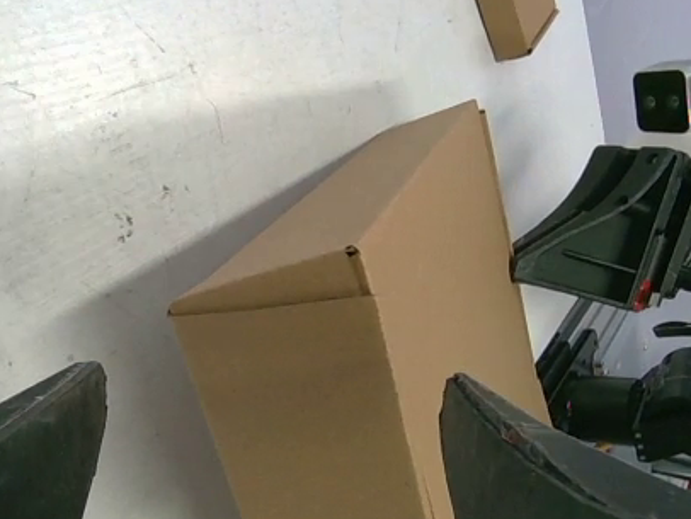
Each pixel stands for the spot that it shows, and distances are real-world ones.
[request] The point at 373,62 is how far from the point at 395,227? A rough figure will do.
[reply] 23 centimeters
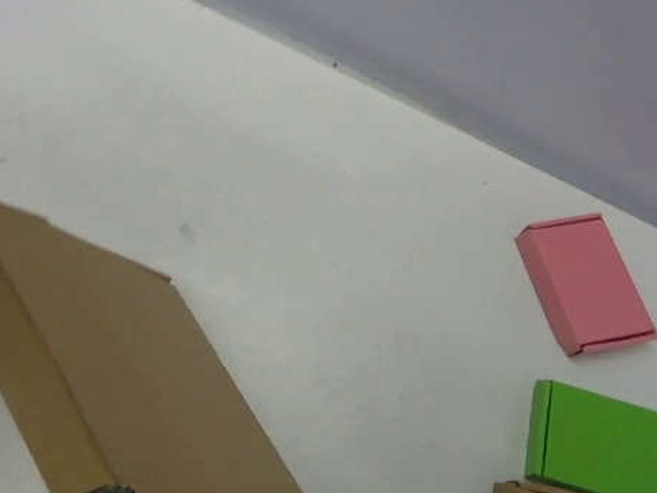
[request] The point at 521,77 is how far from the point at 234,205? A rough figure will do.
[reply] 33 centimeters
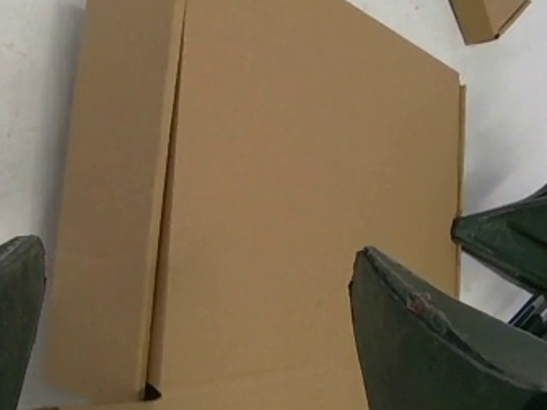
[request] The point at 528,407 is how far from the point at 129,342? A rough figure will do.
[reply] 16 centimeters
